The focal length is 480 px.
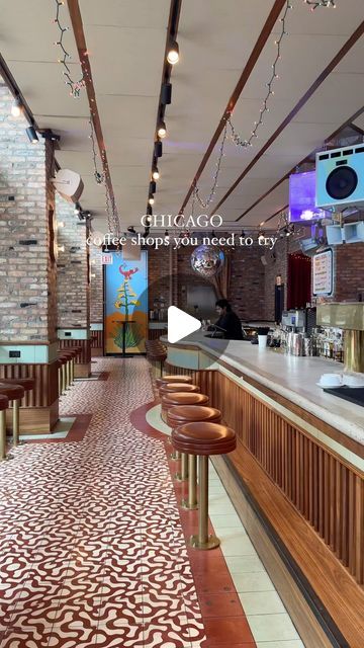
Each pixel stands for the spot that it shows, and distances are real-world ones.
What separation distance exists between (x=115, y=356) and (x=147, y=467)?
32.4 ft

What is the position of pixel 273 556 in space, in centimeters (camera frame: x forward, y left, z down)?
(241, -46, 117)

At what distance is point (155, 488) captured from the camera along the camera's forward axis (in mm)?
3762

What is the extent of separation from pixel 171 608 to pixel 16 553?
104 centimetres

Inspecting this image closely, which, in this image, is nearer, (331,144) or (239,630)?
(239,630)

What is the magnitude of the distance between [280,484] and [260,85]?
3.56m

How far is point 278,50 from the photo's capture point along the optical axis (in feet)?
12.4

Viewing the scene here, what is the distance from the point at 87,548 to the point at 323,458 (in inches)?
61.1

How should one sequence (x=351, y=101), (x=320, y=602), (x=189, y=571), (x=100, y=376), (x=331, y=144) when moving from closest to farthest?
(x=320, y=602)
(x=189, y=571)
(x=351, y=101)
(x=331, y=144)
(x=100, y=376)

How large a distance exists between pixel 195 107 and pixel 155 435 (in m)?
3.49

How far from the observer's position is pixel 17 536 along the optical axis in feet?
9.73

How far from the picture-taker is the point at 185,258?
14352 mm

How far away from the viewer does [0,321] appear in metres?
5.34

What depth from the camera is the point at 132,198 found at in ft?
28.8

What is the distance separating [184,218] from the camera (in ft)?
35.5

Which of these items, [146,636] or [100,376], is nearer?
[146,636]

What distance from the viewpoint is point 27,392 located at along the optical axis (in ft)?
17.4

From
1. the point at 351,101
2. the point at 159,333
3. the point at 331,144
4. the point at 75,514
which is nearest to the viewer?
the point at 75,514

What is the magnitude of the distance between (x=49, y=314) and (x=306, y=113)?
11.7 feet

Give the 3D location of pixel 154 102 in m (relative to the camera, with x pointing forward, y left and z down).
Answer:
(4.77, 0.28, -2.21)

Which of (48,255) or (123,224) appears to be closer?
(48,255)

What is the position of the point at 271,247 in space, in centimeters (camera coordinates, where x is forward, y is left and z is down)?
(1351, -253, -216)

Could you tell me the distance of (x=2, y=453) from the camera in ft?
14.7
